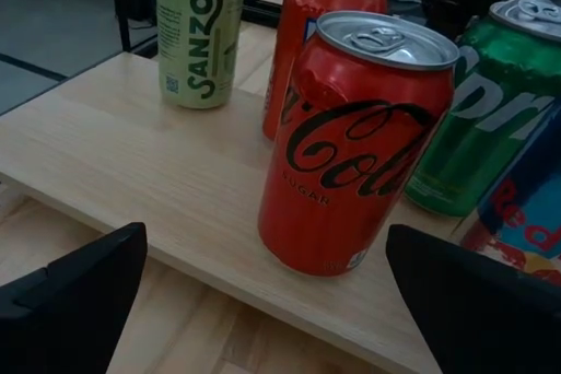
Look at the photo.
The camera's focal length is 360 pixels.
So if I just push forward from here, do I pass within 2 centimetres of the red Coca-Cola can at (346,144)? Nope.
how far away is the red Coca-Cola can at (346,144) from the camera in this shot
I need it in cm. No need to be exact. 13 centimetres.
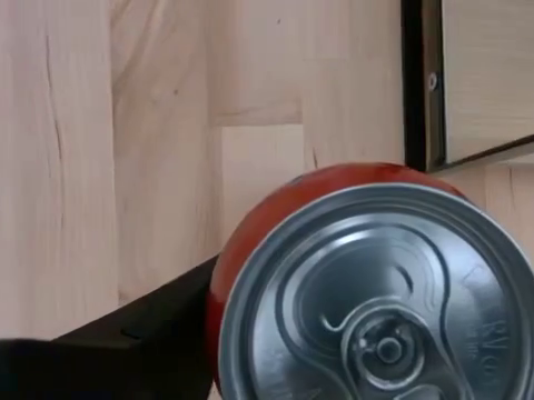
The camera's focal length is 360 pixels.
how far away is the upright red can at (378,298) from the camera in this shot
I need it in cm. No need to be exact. 7 centimetres.
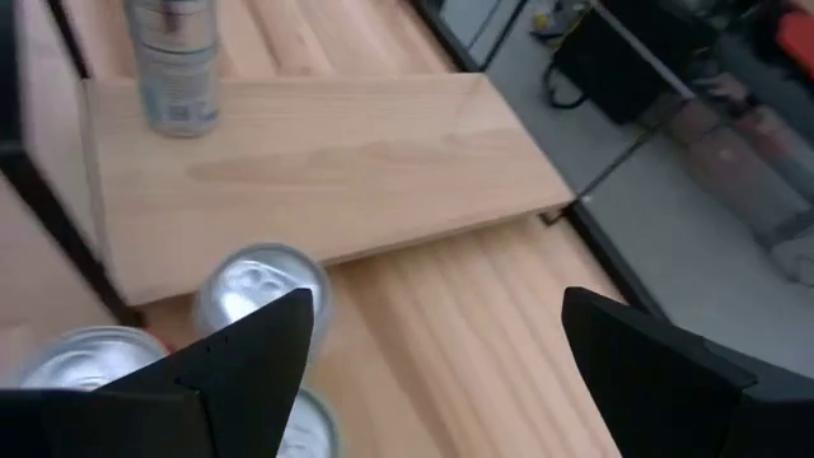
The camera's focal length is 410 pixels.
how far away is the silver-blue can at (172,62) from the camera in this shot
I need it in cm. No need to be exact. 26 centimetres.
